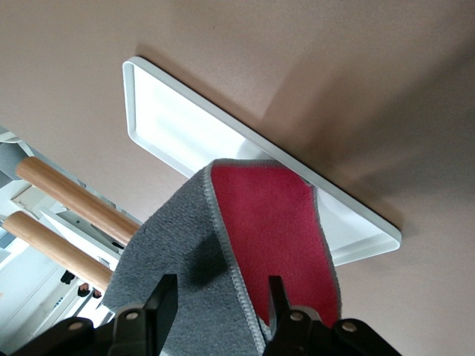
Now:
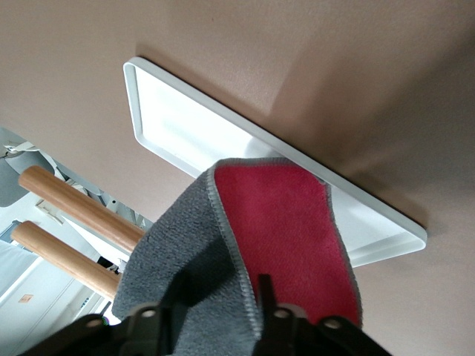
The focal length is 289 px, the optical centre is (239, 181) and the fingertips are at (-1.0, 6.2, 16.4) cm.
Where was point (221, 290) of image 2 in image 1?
[214, 283]
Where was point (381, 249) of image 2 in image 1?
[359, 249]
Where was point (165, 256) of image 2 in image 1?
[160, 247]
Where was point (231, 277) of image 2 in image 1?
[224, 272]
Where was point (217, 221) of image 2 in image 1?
[211, 216]
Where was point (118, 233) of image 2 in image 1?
[113, 224]
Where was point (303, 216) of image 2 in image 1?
[290, 215]
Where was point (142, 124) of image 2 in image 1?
[135, 122]
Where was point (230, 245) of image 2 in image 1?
[223, 241]
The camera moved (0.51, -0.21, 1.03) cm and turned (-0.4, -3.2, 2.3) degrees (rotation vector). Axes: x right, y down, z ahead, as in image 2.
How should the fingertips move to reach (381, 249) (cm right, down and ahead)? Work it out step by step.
In image 1: (359, 249)
Lens distortion: small
Without the rotation = (359, 249) rotated by (0.4, 3.2, -2.3) degrees = (381, 243)
Parallax in y = 243 - 249 = -6 px, too small to triangulate
Depth by eye: about 22.0 cm
Right of the camera: about 10.9 cm
Down from the camera: about 5.3 cm
Offset = (right, down, depth) - fingertips = (10.9, 5.3, 22.0) - (-1.0, 6.2, 16.4) = (11.9, -0.9, 5.6) cm
Between the fingers? no
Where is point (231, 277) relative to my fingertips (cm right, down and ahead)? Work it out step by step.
In image 1: (224, 272)
Lens distortion: small, but the point shifts too little to triangulate reliably
Depth by eye: about 14.8 cm
Right of the camera = (x - centre x) * depth / focal length = (231 - 239) * 14.8 / 289 = -0.4 cm
Down from the camera = (y - centre y) * depth / focal length = (277 - 181) * 14.8 / 289 = 4.9 cm
Offset = (right, down, depth) - fingertips = (-0.4, 4.9, 14.8) - (-1.0, 6.2, 16.4) = (0.6, -1.3, -1.6) cm
Between the fingers? maybe
